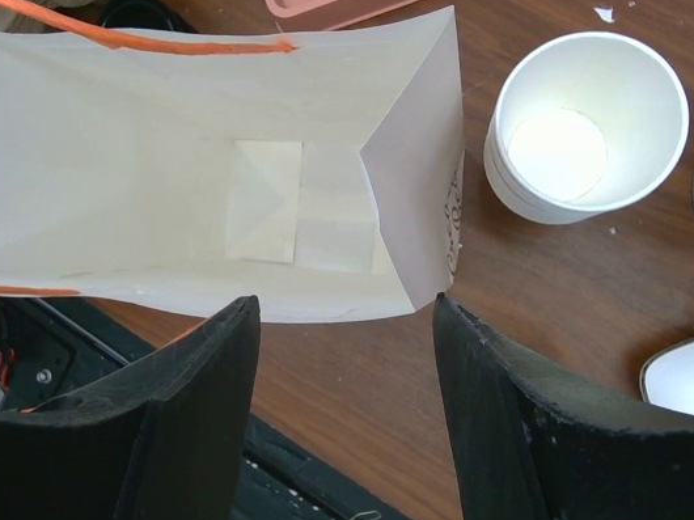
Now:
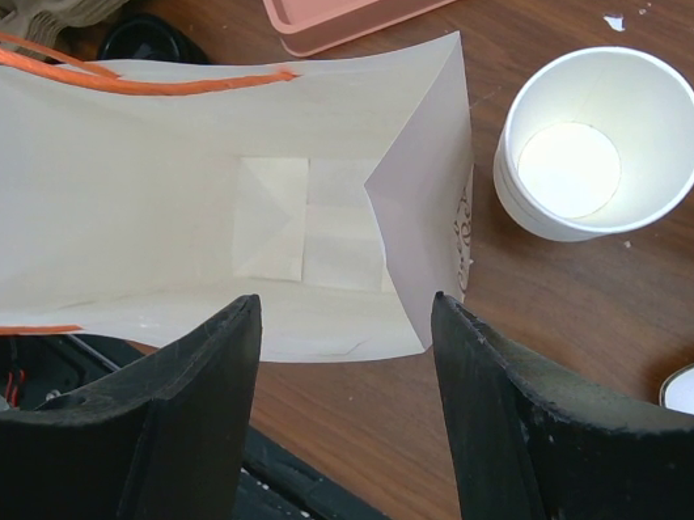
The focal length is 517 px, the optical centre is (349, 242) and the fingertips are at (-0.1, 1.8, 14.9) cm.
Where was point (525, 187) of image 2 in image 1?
[515, 168]
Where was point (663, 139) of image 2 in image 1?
[647, 122]
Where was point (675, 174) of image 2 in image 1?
[658, 157]
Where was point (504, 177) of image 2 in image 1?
[494, 159]
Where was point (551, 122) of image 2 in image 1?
[541, 107]
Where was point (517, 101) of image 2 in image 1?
[508, 84]
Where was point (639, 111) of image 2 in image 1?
[625, 95]
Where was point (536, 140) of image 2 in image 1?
[526, 125]
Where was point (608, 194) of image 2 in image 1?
[594, 179]
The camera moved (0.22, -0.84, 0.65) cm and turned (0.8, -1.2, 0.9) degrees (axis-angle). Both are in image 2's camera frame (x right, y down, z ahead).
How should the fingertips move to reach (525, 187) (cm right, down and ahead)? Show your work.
Same point in image 1: (515, 168)
Lens distortion: small
Without the rotation = (515, 168) rotated by (-0.8, 1.2, -0.9) degrees = (526, 172)
Shift in y = 172 - 187 = -15 px
Pixels from centre = 172 - 242 = -70 px
Depth = (focal length × move down - pixels from centre × move ahead) / shift = (517 × (-0.84) - (-70) × 0.65) / (-15) = (-434.28 - (-45.5)) / (-15) = -388.78 / (-15) = 25.9 cm
Right of the camera = (x - centre x) × depth / focal length = (525 - 349) × 25.9 / 517 = 8.8 cm
Down from the camera = (y - centre y) × depth / focal length = (187 - 242) × 25.9 / 517 = -2.8 cm
Offset = (right, down, depth) - fingertips = (8.8, -2.8, 25.9) - (-0.1, 1.8, 14.9) = (8.9, -4.6, 11.0) cm
Is that point where the fingertips would close? no
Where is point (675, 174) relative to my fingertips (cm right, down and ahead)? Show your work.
Same point in image 1: (658, 157)
Lens distortion: small
Without the rotation = (658, 157) rotated by (-0.8, 1.2, -0.9) degrees = (671, 158)
Shift in y = 158 - 174 = -16 px
Pixels from centre = 158 - 242 = -84 px
Depth = (focal length × move down - pixels from centre × move ahead) / shift = (517 × (-0.84) - (-84) × 0.65) / (-16) = (-434.28 - (-54.6)) / (-16) = -379.68 / (-16) = 23.7 cm
Right of the camera ≈ 15.1 cm
Down from the camera ≈ -3.1 cm
Offset = (right, down, depth) - fingertips = (15.1, -3.1, 23.7) - (-0.1, 1.8, 14.9) = (15.2, -4.9, 8.8) cm
Is that point where the fingertips would close? no
